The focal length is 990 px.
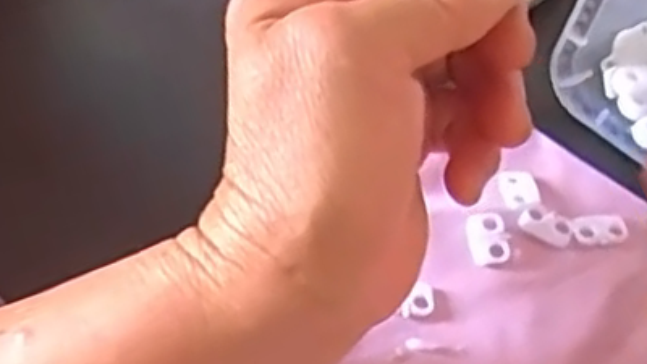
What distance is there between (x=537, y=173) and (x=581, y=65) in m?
0.049

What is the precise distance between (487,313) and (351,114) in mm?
116

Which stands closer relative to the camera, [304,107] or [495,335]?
[304,107]

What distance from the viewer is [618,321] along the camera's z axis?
0.320 meters

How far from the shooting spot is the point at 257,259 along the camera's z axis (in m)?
0.238

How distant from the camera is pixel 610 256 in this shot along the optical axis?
0.335 metres

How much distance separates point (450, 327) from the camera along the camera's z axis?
1.039ft

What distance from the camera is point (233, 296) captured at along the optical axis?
0.782 feet

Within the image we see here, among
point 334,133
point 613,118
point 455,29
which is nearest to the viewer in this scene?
point 334,133

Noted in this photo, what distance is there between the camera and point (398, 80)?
9.43 inches

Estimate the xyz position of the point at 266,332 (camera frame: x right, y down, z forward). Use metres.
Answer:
(-0.014, 0.037, 0.241)

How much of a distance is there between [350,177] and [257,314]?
1.59 inches

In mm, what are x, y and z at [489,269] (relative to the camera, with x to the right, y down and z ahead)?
(55, 29, 329)

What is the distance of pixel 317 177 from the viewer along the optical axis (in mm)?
234

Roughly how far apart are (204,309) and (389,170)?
0.184ft

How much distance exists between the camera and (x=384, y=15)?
0.804 feet

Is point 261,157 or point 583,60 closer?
point 261,157

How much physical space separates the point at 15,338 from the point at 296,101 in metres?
0.093

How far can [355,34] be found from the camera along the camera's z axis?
0.237 m

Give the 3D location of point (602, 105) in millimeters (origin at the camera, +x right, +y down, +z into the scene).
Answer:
(105, -29, 370)

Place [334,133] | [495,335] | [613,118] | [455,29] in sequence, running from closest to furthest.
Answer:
[334,133] < [455,29] < [495,335] < [613,118]
